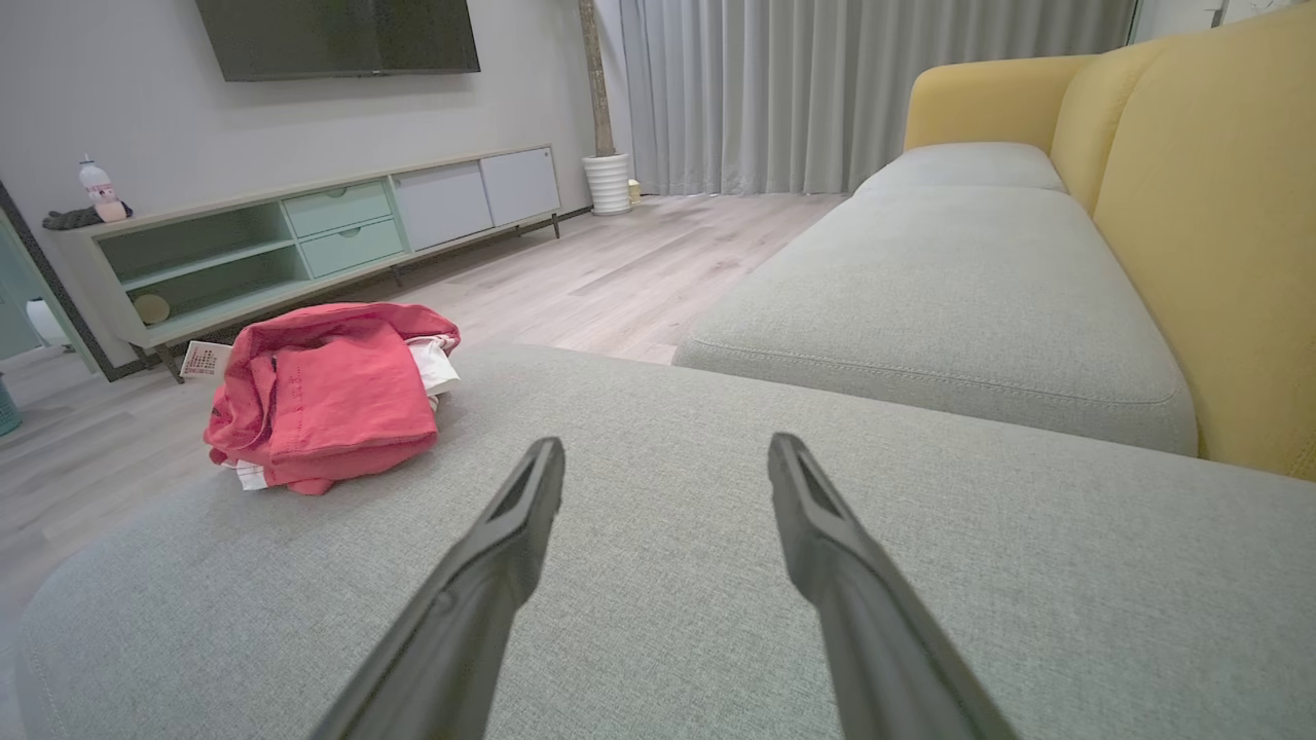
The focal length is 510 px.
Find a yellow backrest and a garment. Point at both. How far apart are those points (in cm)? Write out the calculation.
Yellow backrest: pixel (1214, 226), depth ≈ 54.4 cm
Garment: pixel (330, 395), depth ≈ 36.9 cm
Difference across the image ≈ 89.9 cm
Depth difference = 54.4 - 36.9 = 17.5 cm
Straight-line distance = sqrt(difference across the image^2 + depth difference^2) = sqrt(89.9^2 + 17.5^2) = 91.6 cm
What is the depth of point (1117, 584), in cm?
23.2
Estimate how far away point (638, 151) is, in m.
4.068
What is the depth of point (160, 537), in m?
0.363
